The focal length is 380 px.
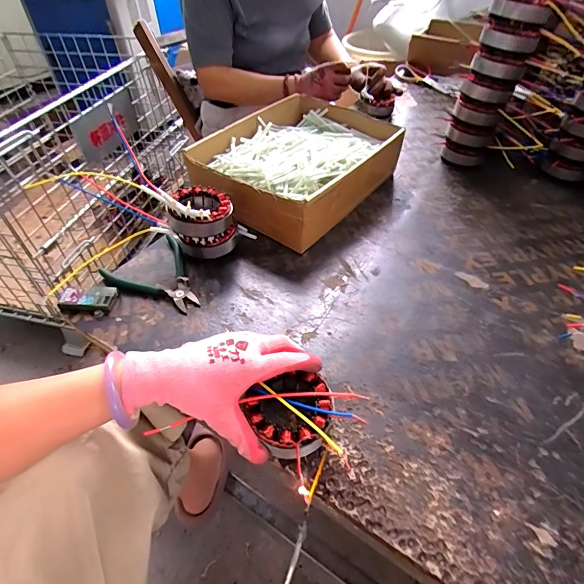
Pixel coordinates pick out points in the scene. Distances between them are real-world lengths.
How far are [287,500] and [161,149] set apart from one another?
1.14 m

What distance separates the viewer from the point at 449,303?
505 millimetres

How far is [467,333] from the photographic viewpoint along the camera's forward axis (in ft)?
1.54

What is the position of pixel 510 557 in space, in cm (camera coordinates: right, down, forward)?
(17.9, 21.8, 31.1)

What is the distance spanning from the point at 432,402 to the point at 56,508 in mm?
371

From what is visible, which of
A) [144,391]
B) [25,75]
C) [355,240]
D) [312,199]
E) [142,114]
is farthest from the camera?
[25,75]

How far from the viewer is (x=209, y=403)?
337mm

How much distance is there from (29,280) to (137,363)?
0.83 metres

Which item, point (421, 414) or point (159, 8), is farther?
point (159, 8)

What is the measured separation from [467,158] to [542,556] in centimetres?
63.7

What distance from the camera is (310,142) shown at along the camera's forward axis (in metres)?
0.61

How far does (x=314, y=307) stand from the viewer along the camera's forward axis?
19.47 inches

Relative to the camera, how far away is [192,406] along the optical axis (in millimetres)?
335

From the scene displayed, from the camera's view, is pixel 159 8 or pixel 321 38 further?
pixel 159 8

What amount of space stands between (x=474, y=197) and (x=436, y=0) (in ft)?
2.96

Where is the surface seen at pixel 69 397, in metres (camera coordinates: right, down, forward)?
(-0.186, 0.088, 0.317)

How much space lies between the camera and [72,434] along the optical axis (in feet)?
1.06

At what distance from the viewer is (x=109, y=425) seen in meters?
0.38

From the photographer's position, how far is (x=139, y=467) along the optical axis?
15.68 inches

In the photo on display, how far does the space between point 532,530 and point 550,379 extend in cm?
16.9

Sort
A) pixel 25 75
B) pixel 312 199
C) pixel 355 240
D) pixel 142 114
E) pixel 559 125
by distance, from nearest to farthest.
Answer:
pixel 312 199 → pixel 355 240 → pixel 559 125 → pixel 142 114 → pixel 25 75

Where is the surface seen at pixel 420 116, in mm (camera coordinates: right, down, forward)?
(308, -420, 908)

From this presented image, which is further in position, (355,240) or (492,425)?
(355,240)
